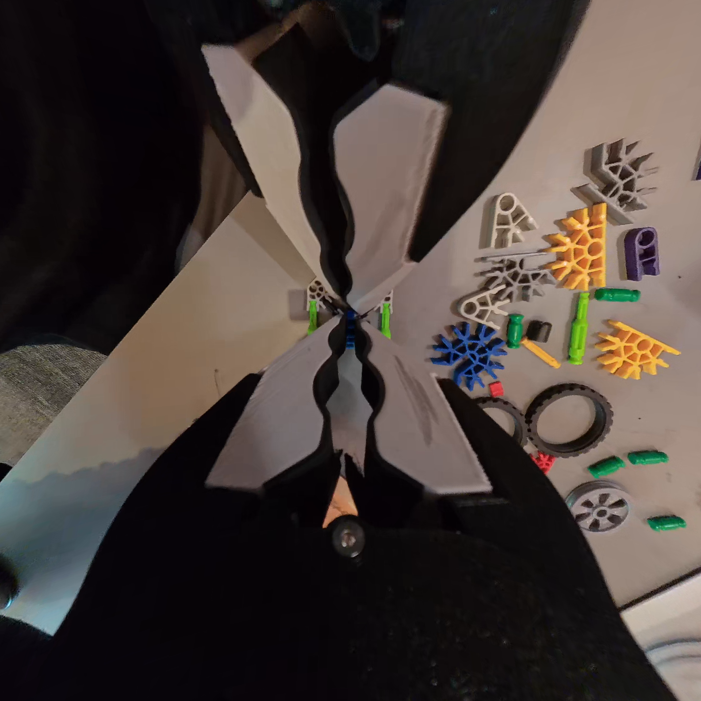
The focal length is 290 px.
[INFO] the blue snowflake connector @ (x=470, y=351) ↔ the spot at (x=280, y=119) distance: 128 mm.
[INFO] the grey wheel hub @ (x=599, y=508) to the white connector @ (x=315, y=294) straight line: 214 mm.
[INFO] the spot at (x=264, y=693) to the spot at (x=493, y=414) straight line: 165 mm.
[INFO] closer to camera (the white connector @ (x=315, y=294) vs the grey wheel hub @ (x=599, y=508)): The white connector.
